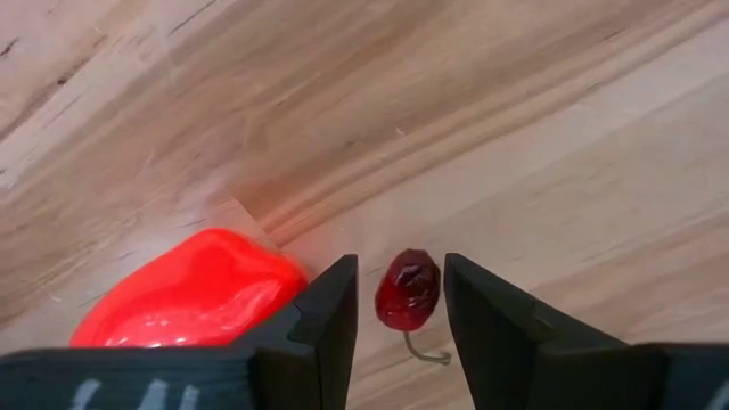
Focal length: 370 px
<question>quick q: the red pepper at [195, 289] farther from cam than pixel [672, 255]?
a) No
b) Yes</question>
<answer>a</answer>
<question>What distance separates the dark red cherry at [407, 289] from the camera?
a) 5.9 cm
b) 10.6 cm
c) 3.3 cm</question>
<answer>b</answer>
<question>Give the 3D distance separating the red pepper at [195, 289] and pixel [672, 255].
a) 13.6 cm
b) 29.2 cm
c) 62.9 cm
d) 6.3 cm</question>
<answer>a</answer>
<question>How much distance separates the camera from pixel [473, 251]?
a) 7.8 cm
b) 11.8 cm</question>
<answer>b</answer>
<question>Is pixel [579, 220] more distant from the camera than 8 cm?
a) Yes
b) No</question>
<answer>a</answer>
